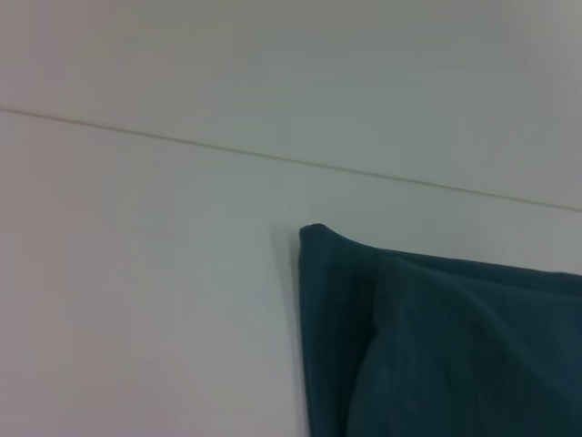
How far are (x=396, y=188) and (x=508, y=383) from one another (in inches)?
5.01

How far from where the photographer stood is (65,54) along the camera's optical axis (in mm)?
324

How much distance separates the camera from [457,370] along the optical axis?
0.819 feet

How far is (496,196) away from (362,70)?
136 mm

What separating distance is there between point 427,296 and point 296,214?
0.079 m

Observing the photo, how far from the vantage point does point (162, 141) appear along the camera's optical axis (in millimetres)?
300

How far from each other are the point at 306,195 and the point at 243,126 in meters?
0.061

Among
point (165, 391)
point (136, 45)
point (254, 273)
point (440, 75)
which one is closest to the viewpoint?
point (165, 391)

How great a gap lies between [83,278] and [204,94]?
0.151m

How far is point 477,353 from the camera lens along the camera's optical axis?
25.9 cm

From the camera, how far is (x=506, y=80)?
1.551 feet

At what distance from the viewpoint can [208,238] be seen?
0.265m

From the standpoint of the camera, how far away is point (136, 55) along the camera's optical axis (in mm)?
343

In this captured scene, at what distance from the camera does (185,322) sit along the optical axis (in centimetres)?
23.2

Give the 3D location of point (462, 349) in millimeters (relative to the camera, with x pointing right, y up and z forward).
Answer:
(82, -59, 257)

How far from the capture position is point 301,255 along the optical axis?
27.2 centimetres

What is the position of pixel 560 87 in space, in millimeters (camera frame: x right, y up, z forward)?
(244, 119, 496)

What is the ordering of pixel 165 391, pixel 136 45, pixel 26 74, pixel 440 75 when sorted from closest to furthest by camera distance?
pixel 165 391 < pixel 26 74 < pixel 136 45 < pixel 440 75

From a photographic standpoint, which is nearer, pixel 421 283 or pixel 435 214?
pixel 421 283

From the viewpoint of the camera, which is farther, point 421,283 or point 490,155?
point 490,155

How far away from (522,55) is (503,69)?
48mm

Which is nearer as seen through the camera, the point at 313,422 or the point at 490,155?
the point at 313,422

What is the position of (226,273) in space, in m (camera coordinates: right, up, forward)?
(-0.027, -0.024, 0.254)
